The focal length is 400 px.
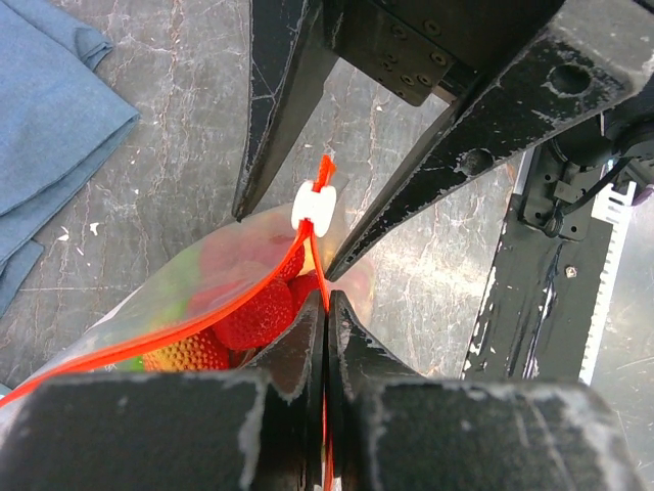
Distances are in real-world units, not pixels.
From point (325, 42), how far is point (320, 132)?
0.819ft

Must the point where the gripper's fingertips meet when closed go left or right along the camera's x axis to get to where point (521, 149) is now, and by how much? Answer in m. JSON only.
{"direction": "right", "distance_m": 0.048}

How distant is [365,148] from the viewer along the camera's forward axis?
14.77 inches

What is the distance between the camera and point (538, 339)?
14.86 inches

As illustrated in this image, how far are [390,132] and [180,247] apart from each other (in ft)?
0.720

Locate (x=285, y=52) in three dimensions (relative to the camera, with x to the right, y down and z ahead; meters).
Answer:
(-0.013, -0.053, 0.109)

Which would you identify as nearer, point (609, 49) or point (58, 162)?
point (609, 49)

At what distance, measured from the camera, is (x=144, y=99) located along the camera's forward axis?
35.1cm

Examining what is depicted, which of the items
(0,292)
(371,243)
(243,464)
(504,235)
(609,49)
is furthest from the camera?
(504,235)

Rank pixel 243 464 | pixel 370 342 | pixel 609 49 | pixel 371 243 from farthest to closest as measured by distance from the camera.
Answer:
pixel 371 243, pixel 370 342, pixel 609 49, pixel 243 464

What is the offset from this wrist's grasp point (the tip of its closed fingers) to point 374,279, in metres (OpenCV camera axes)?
(0.040, 0.013, 0.215)

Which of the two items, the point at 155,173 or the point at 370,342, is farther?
the point at 155,173

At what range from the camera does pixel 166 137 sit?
1.151 feet

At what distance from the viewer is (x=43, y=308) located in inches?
12.75

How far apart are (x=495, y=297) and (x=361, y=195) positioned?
160 millimetres

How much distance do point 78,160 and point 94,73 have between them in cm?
8.4

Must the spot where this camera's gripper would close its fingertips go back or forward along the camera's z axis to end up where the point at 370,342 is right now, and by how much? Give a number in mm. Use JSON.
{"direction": "back", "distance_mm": 55}

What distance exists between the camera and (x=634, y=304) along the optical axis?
1.301 ft

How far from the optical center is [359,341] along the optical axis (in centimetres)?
9.5

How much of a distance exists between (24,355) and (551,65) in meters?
0.399

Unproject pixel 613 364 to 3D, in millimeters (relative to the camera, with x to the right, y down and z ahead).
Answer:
(275, 118, 387)

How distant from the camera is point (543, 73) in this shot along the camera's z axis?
0.078m

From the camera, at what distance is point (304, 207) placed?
0.116m

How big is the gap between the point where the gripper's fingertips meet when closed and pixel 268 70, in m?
0.079

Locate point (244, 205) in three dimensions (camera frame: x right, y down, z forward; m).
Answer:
(-0.035, -0.016, 0.156)

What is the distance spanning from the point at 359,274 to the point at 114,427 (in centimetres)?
33.2

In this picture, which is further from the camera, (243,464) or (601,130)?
(601,130)
